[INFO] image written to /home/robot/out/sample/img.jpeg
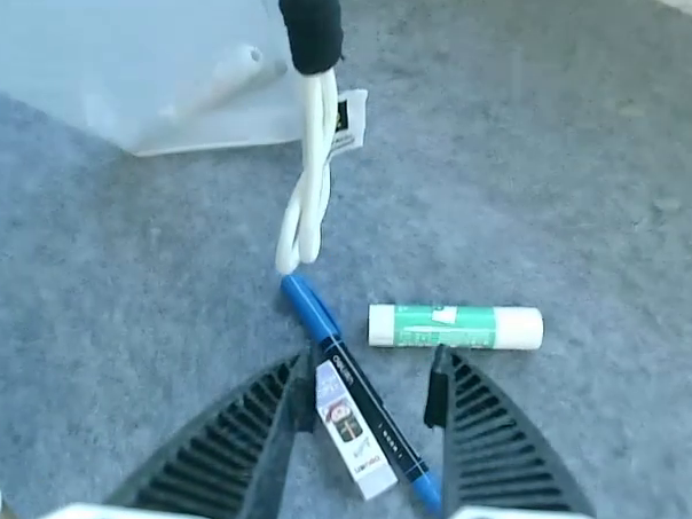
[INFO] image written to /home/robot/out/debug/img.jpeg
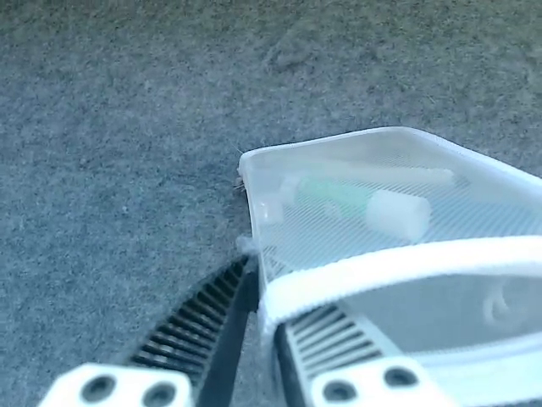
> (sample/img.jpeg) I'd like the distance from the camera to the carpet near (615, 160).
30.8 cm
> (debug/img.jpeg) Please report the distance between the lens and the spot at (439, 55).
30.4 cm
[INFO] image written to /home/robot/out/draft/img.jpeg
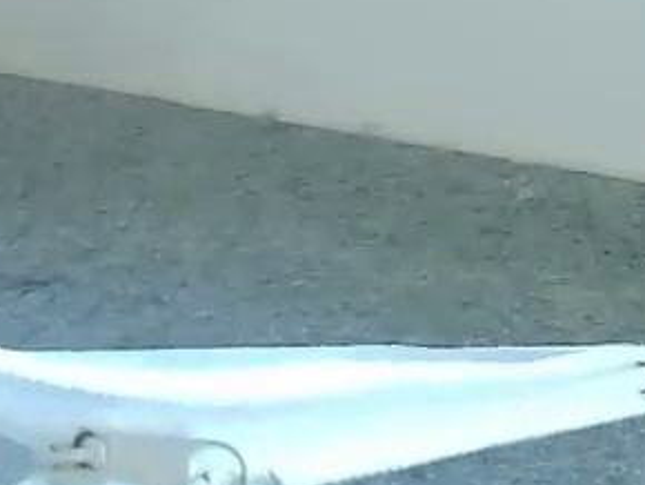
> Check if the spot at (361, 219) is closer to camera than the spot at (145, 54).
yes
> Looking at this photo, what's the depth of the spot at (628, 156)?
53.9 cm
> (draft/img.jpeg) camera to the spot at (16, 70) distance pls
66.4 cm
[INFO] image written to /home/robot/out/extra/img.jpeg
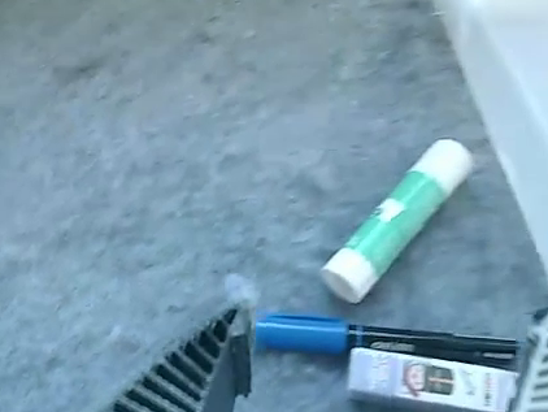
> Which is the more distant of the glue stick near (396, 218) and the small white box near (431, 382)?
the glue stick
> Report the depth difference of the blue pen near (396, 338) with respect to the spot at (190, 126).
-7.3 cm
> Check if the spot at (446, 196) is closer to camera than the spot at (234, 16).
yes
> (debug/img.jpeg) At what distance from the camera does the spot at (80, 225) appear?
30.7 cm
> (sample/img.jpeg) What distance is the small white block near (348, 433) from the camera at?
22.3 cm
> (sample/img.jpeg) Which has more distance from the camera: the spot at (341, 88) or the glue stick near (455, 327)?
the spot at (341, 88)
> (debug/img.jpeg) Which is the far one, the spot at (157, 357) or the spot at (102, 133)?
the spot at (102, 133)
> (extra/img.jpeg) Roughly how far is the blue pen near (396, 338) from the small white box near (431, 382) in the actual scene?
2.2 cm
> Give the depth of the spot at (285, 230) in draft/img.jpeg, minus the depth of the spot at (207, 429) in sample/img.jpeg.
40.9 cm
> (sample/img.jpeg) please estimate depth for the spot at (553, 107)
32.9 cm
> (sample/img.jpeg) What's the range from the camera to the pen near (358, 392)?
23.8 cm
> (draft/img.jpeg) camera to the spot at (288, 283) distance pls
46.9 cm
